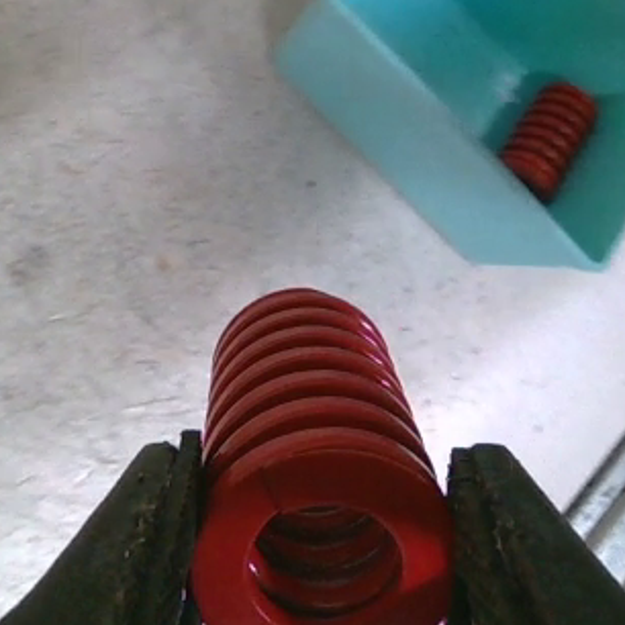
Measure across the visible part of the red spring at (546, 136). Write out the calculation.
True span ≈ 2.8 cm
Endpoints: (520, 120), (576, 154)
Span in pixels = √((576 - 520)² + (154 - 120)²) = 66 px
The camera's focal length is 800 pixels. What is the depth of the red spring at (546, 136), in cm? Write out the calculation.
Distance from the camera = focal length × true span / span in pixels = 800 × 2.8 / 66 = 33.9 cm
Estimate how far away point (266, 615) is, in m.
0.09
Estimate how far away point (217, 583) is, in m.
0.09
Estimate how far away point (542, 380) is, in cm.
35.6
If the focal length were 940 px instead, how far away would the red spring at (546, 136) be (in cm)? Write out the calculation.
Distance from the camera = focal length × true span / span in pixels = 940 × 2.8 / 66 = 39.9 cm
